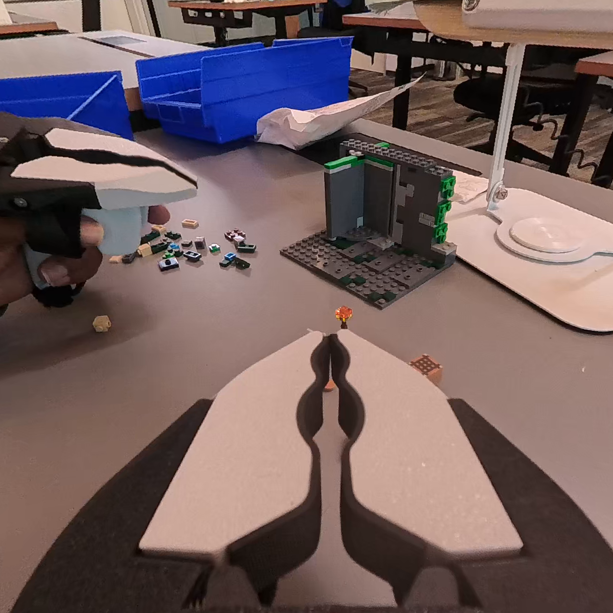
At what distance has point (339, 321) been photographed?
0.986 feet

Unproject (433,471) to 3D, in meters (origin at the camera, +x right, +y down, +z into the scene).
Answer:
(0.025, 0.032, 0.072)

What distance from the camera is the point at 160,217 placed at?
0.311 m

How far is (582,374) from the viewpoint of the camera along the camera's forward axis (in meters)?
0.239

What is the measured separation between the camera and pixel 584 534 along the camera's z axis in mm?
59

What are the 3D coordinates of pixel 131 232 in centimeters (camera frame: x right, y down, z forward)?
(-11.0, -4.4, 27.4)

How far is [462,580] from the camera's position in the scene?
53mm

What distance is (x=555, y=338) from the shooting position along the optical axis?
26.9cm

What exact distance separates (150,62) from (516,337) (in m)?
0.723

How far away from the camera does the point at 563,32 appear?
289 mm

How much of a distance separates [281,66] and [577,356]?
583 mm

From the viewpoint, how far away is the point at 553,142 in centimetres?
274.1

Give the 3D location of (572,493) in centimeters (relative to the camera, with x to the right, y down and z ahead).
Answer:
(13.1, 9.3, 17.7)

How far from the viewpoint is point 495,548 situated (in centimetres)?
5.7
